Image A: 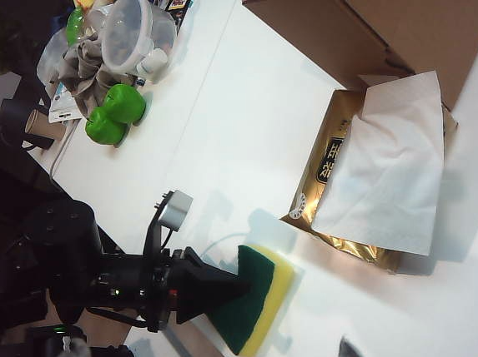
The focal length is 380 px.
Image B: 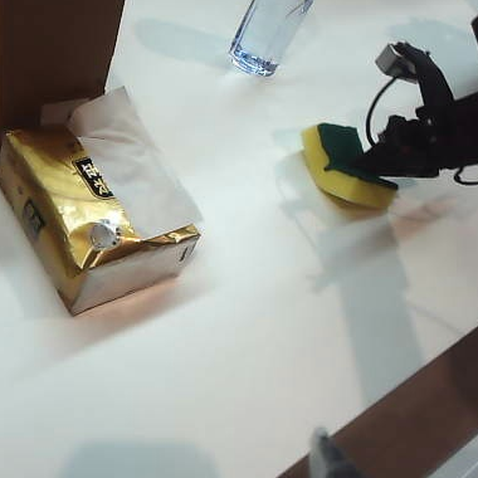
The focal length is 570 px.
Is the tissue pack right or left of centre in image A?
right
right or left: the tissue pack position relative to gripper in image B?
left
